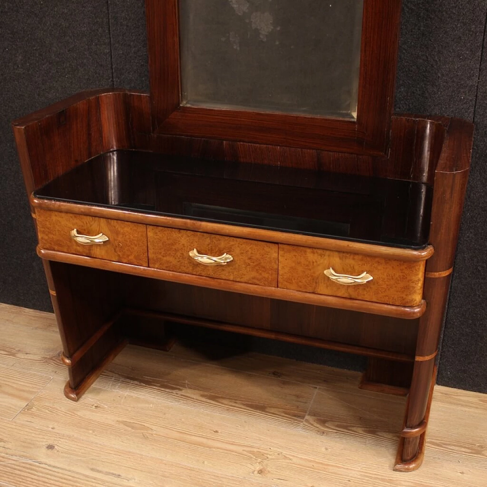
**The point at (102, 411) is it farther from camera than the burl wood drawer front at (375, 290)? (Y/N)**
Y

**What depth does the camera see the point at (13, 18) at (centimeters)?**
306.4

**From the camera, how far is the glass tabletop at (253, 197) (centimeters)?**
267.7

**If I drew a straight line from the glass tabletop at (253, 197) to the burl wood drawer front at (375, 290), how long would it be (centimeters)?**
41.3

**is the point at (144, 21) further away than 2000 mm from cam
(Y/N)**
Y

